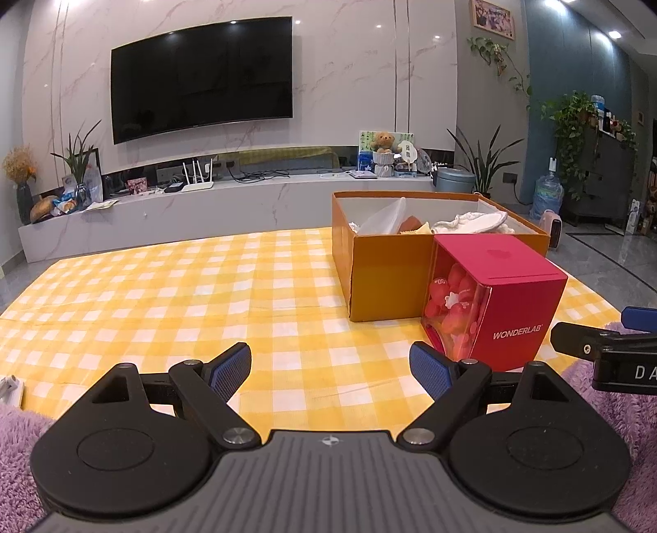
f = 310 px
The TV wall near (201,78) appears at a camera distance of 140 centimeters.
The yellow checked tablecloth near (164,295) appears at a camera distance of 42 centimeters.
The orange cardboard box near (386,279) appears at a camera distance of 35 centimeters.
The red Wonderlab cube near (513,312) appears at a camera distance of 24 centimeters.
